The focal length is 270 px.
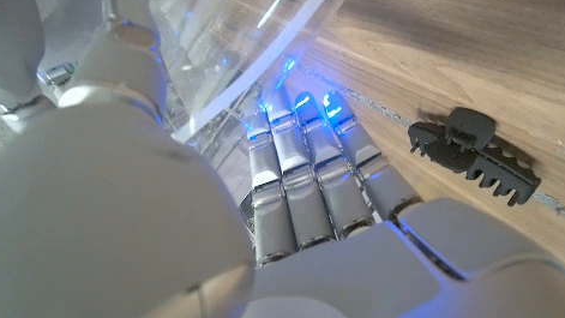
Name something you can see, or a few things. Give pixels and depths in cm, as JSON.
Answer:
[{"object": "black hair clip", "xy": [473, 155], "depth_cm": 19.5}]

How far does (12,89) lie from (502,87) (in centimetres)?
29.3

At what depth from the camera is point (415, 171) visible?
0.384 m

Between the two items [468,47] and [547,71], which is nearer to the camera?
[547,71]

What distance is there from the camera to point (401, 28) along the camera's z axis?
199 mm

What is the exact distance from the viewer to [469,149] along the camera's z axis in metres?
0.197

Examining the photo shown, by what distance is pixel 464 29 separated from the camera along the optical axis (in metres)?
0.157

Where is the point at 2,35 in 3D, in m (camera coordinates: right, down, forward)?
(-0.142, -0.057, 0.157)

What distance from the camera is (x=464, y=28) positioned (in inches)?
6.15

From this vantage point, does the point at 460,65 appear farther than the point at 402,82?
No

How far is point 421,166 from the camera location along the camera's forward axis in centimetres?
35.4

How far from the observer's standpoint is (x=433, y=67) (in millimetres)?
202

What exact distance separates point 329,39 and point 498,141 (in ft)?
0.619

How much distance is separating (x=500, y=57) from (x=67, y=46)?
0.276 meters

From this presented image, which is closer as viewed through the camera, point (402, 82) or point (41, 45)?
point (41, 45)

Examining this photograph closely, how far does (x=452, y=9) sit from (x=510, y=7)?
0.032 metres

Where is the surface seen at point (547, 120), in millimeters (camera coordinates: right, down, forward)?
(167, -22, 154)

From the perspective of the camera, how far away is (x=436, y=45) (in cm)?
18.3
